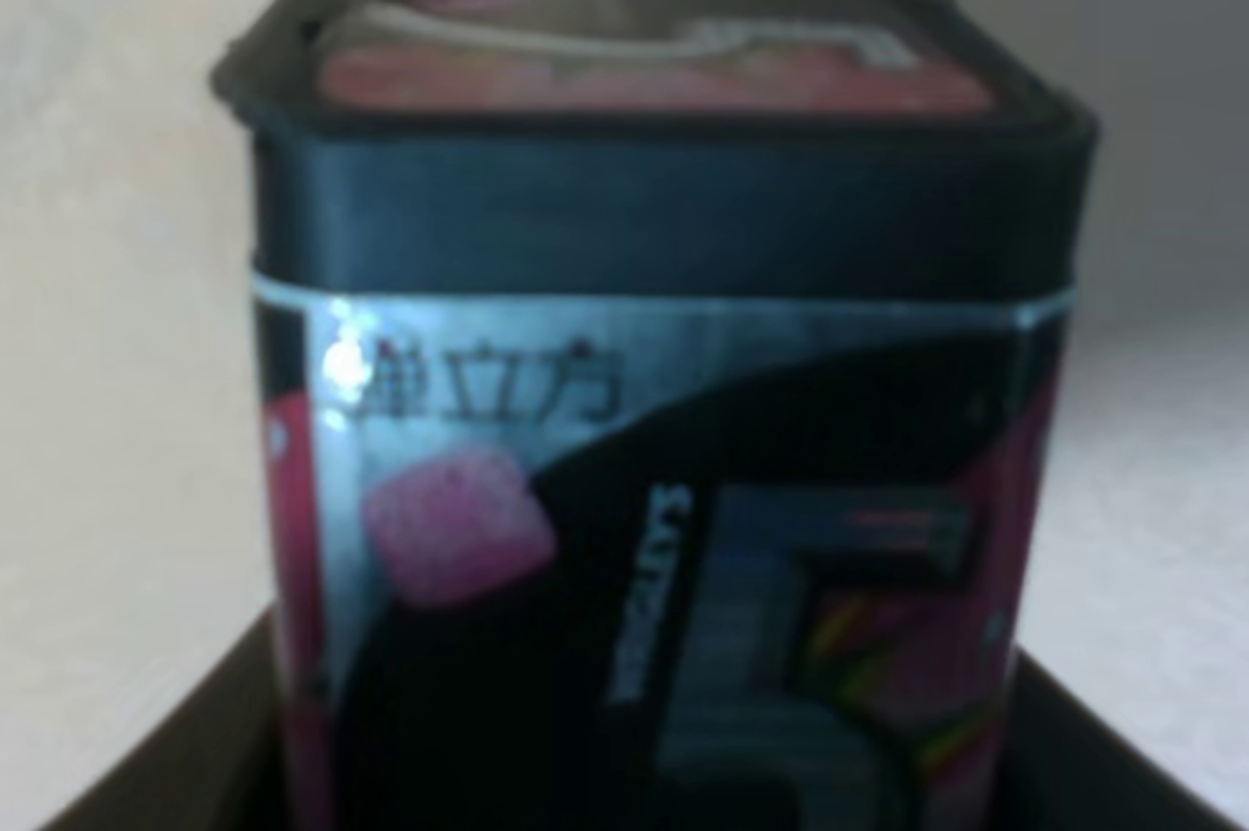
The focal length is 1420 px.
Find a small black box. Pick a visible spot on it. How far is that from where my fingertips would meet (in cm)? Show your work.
Where the fingertips would meet: pixel (603, 675), depth ≈ 12.4 cm
Small black box: pixel (658, 463), depth ≈ 7.1 cm
Ahead = object depth - fingertip depth = 7.1 - 12.4 = -5.3 cm
Right of the fingertips ≈ 0.1 cm
Down from the fingertips ≈ -2.3 cm
Distance = √(ahead² + right² + down²) = √((-5.3)² + 0.1² + (-2.3)²) = 5.8 cm
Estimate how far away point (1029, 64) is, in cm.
14.6
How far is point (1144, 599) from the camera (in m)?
0.174
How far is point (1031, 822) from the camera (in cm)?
8.5
